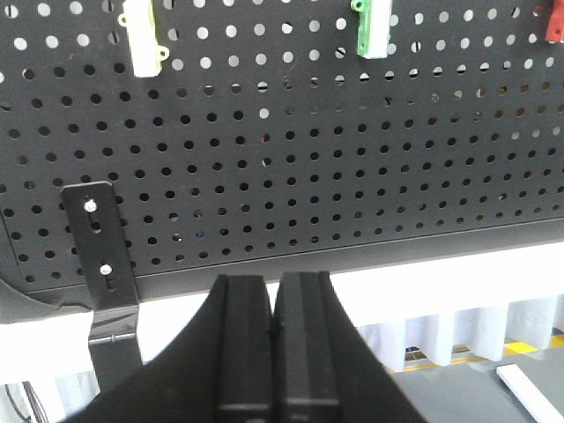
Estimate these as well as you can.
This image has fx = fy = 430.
Roughly how far is the yellow switch at x=145, y=40 from the black bracket at x=101, y=251 in the actual scene? Reply in plain English.
Between the yellow switch at x=145, y=40 and the black bracket at x=101, y=251, the distance is 0.134 m.

Roughly how far is the surface at x=142, y=339 from the surface at x=482, y=113 in the actual scene? Reply in plain English.
Between the surface at x=142, y=339 and the surface at x=482, y=113, the distance is 0.267 m.

Roughly how far is the surface at x=548, y=17 from the surface at x=136, y=77 in the actual scene? Reply in plain English.
Between the surface at x=548, y=17 and the surface at x=136, y=77, the distance is 0.252 m.

